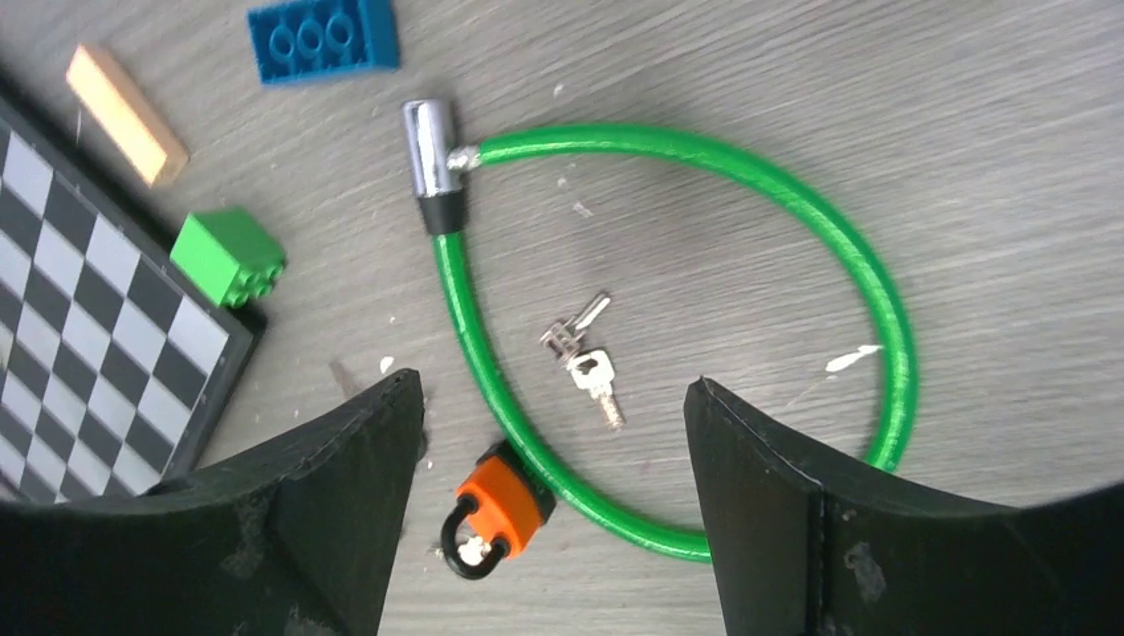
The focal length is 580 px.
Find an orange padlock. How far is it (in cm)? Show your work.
Location: (505, 502)
Opposite edges: (445, 560), (531, 475)
Apparent size = √((531 − 445)² + (560 − 475)²) = 121 px
Real size ≈ 5.9 cm
Depth = focal length × real size ÷ apparent size = 580 × 5.9 ÷ 121 = 28.3 cm
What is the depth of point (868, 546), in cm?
6.0
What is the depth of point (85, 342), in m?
0.37
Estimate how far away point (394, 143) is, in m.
0.27
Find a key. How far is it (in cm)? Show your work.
Location: (591, 367)
Opposite edges: (583, 354), (620, 426)
Apparent size = √((620 − 583)² + (426 − 354)²) = 81 px
Real size ≈ 3.9 cm
Depth = focal length × real size ÷ apparent size = 580 × 3.9 ÷ 81 = 27.9 cm
